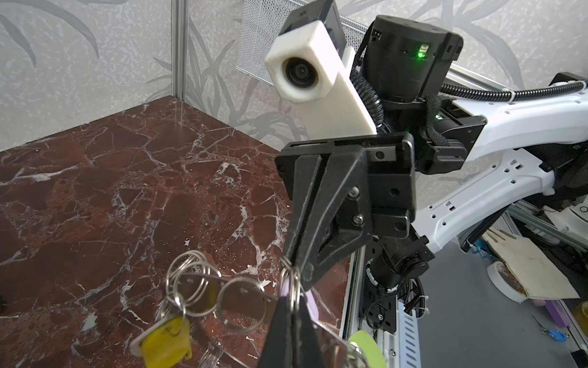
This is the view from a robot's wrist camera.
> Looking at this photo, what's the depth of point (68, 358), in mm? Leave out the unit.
281
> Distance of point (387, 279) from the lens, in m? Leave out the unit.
0.460
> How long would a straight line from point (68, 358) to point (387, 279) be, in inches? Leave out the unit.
19.2
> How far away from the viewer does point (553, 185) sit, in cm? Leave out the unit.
33.0
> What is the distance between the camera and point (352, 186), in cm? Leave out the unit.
14.8
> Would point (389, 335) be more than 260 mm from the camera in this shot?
yes
